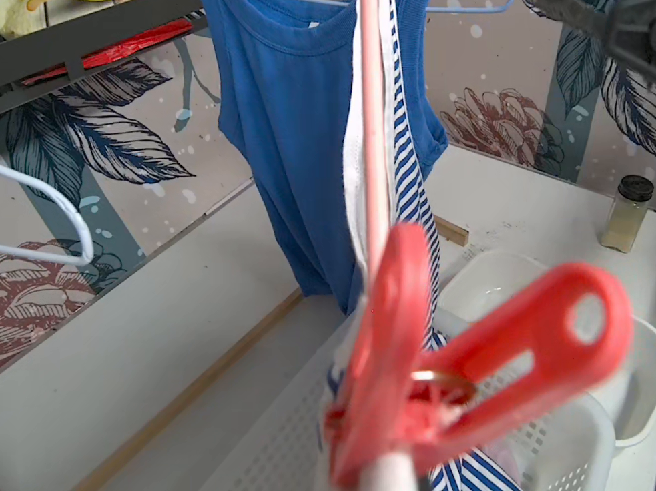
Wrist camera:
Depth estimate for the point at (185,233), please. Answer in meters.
About 0.795 m.

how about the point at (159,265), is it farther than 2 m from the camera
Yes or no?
no

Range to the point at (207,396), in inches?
It's about 22.5 in away.

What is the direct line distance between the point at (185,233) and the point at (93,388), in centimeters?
My estimate is 26.9 cm.

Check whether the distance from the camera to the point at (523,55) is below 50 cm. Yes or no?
no

